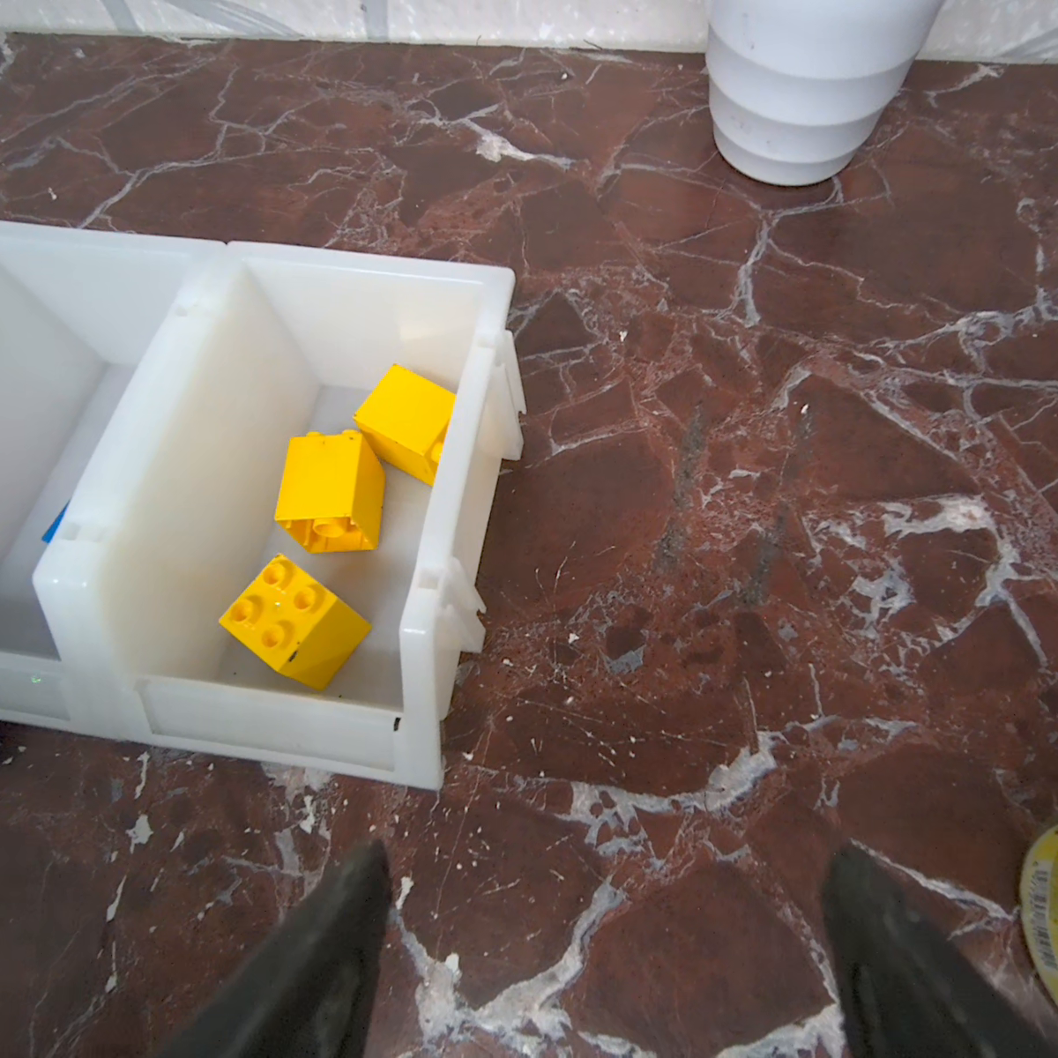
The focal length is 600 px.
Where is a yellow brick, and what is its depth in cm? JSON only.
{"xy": [293, 622], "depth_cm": 22.2}
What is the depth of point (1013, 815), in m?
0.23
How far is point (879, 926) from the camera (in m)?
0.07
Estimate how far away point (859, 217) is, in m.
0.35
